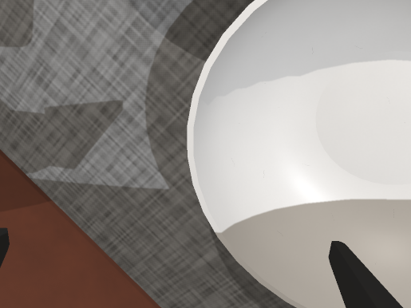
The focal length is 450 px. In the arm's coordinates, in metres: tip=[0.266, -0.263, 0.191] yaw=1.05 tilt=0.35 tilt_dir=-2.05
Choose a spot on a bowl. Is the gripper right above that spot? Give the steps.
Bowl: at (359, 123)
Going straight down, the gripper lands at: (275, 60)
Offset right in the image: about 0.042 m
Offset up in the image: about -0.030 m
Image right, in the arm's axes = (cos(yaw), sin(yaw)) = (cos(1.05), sin(1.05)) = (0.498, 0.867)
Image up, in the arm's axes = (-sin(yaw), cos(yaw)) = (-0.867, 0.498)
Move = offset right * image right + offset up * image up = 0.042 * (0.498, 0.867) + (-0.030) * (-0.867, 0.498) = (0.047, 0.021) m
New position = tip + move = (0.266, -0.263) + (0.047, 0.021) = (0.313, -0.242) m
Distance to move = sqrt(0.047^2 + 0.021^2) = 0.051 m
Lined up (within 0.02 m)? 0.051 >= 0.02, so no
